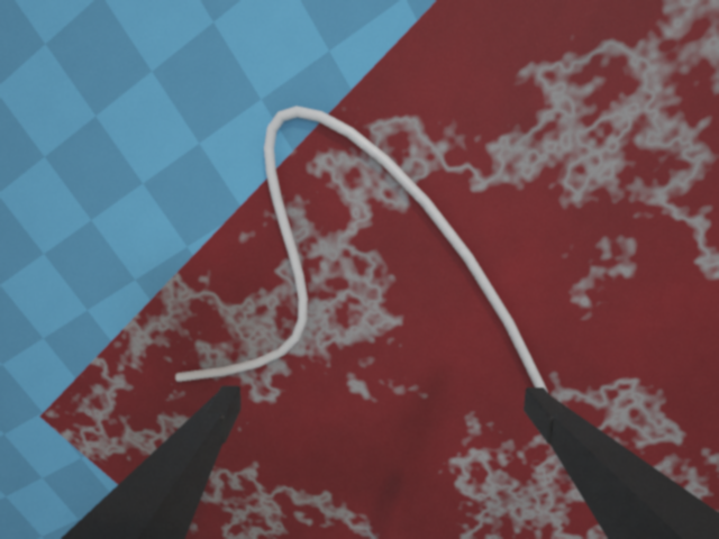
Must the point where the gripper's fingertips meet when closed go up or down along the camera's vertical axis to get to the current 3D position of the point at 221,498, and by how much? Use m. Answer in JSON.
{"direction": "down", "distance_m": 0.089}

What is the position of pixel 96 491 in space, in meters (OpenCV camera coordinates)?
(-0.153, 0.128, 0.267)

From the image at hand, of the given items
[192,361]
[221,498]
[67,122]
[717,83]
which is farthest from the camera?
[221,498]

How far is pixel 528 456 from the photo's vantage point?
8.68 inches

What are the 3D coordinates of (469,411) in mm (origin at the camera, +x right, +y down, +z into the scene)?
(52, 67, 218)

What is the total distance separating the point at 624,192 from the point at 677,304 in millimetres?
53

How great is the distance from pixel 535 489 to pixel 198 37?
253 mm

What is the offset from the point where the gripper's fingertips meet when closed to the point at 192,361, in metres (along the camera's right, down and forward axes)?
(-0.090, 0.009, 0.098)

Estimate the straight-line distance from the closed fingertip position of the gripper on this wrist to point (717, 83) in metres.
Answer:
0.161

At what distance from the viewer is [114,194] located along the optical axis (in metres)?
0.209

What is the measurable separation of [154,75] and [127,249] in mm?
79

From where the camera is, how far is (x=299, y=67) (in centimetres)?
18.1

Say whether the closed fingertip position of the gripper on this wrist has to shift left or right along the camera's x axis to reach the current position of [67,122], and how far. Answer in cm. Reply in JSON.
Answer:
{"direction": "left", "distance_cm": 13.4}

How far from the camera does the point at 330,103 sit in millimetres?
184

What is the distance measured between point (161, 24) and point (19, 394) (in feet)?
0.688

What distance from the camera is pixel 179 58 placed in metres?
0.187

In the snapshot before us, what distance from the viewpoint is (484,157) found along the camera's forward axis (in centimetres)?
18.2

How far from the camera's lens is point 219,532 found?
0.264 metres

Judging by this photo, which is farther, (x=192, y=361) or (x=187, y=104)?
(x=192, y=361)

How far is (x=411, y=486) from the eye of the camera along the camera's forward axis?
0.235m

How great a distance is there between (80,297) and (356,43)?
0.177 meters

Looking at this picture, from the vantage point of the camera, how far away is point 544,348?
0.203 meters

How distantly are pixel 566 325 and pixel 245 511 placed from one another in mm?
197

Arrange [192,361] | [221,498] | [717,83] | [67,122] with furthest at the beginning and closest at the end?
[221,498]
[192,361]
[67,122]
[717,83]

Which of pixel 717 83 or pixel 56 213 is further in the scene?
pixel 56 213

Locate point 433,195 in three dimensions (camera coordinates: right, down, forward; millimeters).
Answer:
(30, -30, 189)
